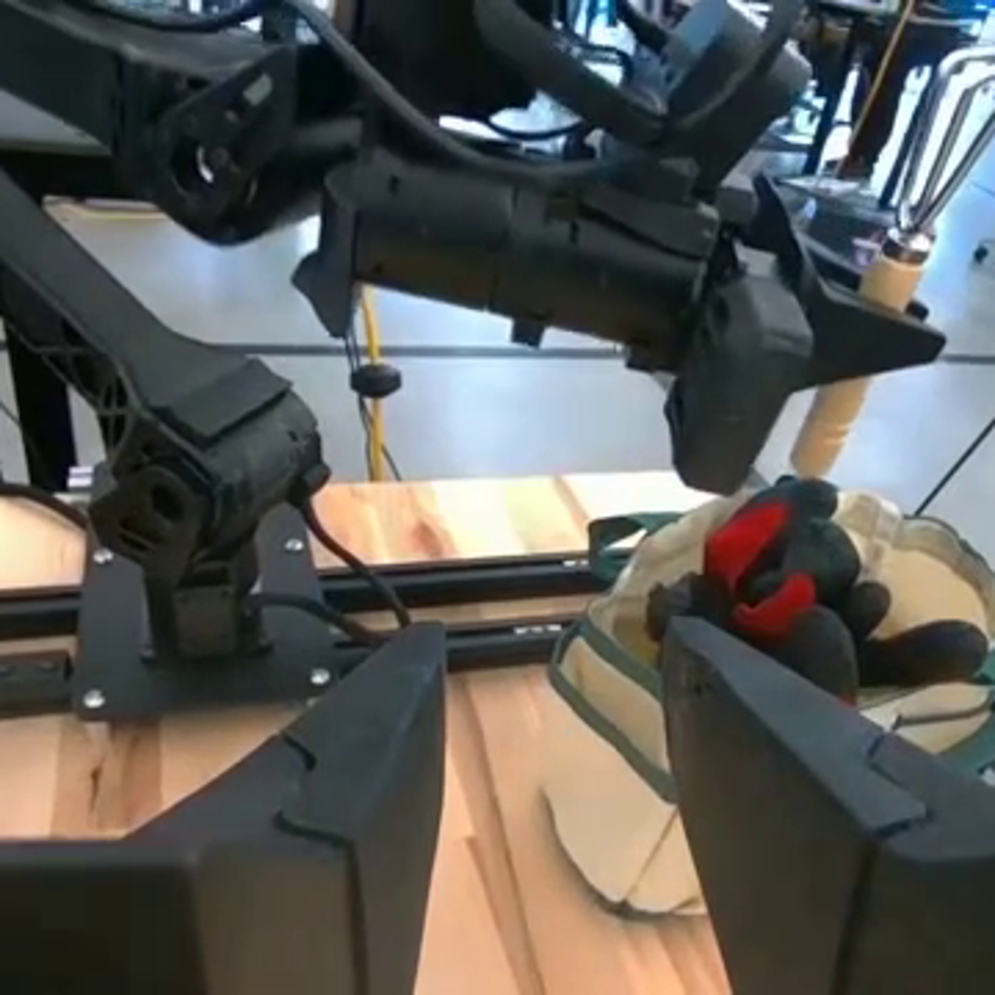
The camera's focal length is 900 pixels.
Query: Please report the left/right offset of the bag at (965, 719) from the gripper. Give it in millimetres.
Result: right 182
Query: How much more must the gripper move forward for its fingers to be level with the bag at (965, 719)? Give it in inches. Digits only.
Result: 8.0
